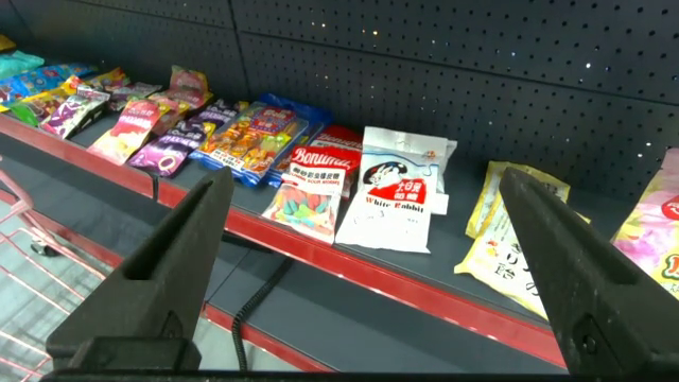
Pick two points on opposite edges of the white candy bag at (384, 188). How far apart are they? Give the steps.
Real size ≈ 11.8 cm
Endpoints: (358, 181), (432, 201)
Apparent size = √((432 − 358)² + (201 − 181)²) = 77 px
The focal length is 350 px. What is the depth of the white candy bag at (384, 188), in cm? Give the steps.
Distance = focal length × real size / apparent size = 350 × 11.8 / 77 = 53.6 cm
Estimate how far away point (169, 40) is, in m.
0.81
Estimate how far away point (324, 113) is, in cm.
72.2
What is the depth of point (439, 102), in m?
0.62
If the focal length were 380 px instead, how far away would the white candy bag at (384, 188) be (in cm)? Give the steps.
Distance = focal length × real size / apparent size = 380 × 11.8 / 77 = 58.2 cm
